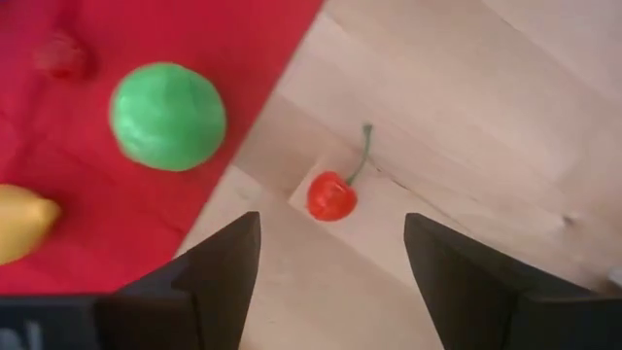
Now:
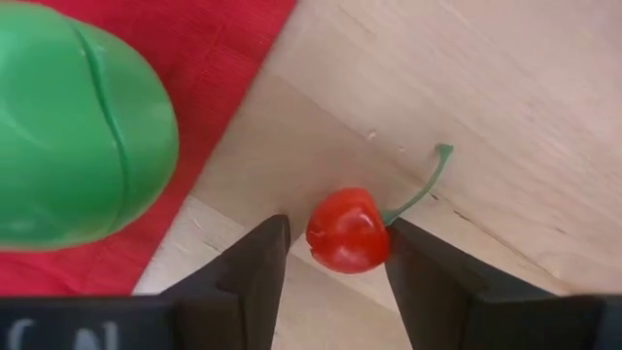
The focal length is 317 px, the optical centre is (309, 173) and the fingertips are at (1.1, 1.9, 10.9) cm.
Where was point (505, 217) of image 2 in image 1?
[432, 187]
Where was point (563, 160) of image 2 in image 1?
[467, 148]
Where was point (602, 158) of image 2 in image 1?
[494, 147]
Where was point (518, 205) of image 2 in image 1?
[439, 179]
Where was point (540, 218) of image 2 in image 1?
[458, 189]
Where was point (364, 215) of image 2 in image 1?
[337, 185]
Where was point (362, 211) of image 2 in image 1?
[335, 183]
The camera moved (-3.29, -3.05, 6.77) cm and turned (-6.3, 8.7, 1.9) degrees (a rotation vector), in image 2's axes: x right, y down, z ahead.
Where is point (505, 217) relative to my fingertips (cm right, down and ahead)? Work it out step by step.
Same point in image 1: (432, 187)
Lens distortion: small
Without the rotation = (432, 187) rotated by (6.3, -8.7, -1.9) degrees = (379, 149)
Shift in x = 379 - 505 = -126 px
Pixels from centre = 379 - 309 = 70 px
Depth = (focal length * move right - pixels from centre * move ahead) / shift = (317 * (-3.29) - 70 * 6.77) / (-126) = (-1042.93 - 473.9) / (-126) = -1516.83 / (-126) = 12.0 cm
Right of the camera = (x - centre x) * depth / focal length = (505 - 309) * 12.0 / 317 = 7.4 cm
Down from the camera = (y - centre y) * depth / focal length = (217 - 173) * 12.0 / 317 = 1.7 cm
From the fingertips = (right, down, depth) - fingertips = (7.4, 1.7, 12.0) - (1.1, 1.9, 10.9) = (6.3, -0.2, 1.1) cm
Between the fingers? no
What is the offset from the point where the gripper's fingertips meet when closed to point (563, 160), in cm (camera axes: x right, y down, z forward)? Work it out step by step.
Same point in image 1: (467, 148)
Lens distortion: small
Without the rotation = (467, 148) rotated by (6.3, -8.7, -1.9) degrees = (411, 111)
Shift in x = 411 - 563 = -152 px
Pixels from centre = 411 - 309 = 102 px
Depth = (focal length * move right - pixels from centre * move ahead) / shift = (317 * (-3.29) - 102 * 6.77) / (-152) = (-1042.93 - 690.54) / (-152) = -1733.47 / (-152) = 11.4 cm
Right of the camera ~ 9.3 cm
Down from the camera ~ -0.5 cm
From the fingertips = (right, down, depth) - fingertips = (9.3, -0.5, 11.4) - (1.1, 1.9, 10.9) = (8.2, -2.4, 0.5) cm
Between the fingers? no
